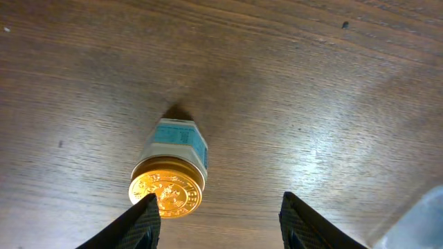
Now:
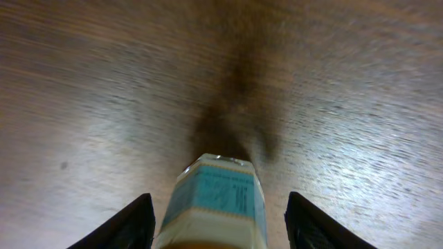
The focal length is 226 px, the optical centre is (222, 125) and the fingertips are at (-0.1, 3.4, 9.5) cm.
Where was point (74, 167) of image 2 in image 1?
[68, 143]
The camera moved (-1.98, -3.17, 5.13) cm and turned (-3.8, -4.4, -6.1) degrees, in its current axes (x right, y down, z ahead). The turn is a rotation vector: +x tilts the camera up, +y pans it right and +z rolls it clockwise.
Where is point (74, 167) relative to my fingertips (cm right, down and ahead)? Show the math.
Same point in image 1: (68, 143)
Lens distortion: small
With the camera's turn undone = (68, 143) rotated by (3.8, 4.4, 6.1) degrees = (92, 113)
Shift in y = 113 - 167 = -54 px
Pixels from centre = 113 - 125 = -12 px
Depth = (focal length × move down - pixels from centre × move ahead) / shift = (226 × (-3.17) - (-12) × 5.13) / (-54) = (-716.42 - (-61.56)) / (-54) = -654.86 / (-54) = 12.1 cm
Right of the camera ≈ -8.1 cm
Down from the camera ≈ 2.3 cm
Offset = (right, down, depth) - fingertips = (-8.1, 2.3, 12.1) - (-0.1, 3.4, 9.5) = (-8.0, -1.1, 2.6) cm
Between the fingers? no
